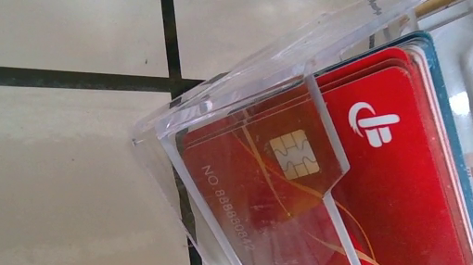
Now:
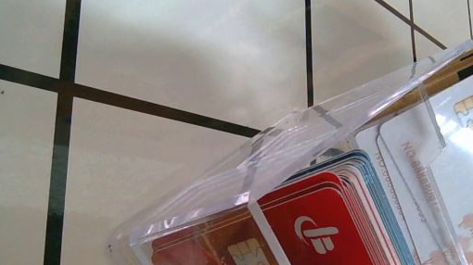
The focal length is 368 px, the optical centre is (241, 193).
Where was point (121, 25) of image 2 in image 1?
out of view
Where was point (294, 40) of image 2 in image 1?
out of view
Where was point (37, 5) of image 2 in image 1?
out of view
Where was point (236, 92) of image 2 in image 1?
out of view
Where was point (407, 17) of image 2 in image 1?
out of view
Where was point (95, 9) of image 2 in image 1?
out of view
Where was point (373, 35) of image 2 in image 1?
out of view
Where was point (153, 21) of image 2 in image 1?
out of view
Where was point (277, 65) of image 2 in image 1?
out of view
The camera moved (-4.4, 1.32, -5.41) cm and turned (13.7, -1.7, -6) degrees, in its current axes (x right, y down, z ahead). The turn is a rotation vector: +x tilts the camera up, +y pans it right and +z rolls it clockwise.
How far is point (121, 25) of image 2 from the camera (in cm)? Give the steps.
Match in image 1: out of view, so can't triangulate
Estimated depth ≈ 11.4 cm
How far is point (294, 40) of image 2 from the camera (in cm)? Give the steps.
Match in image 1: out of view, so can't triangulate
Estimated depth ≈ 16.3 cm
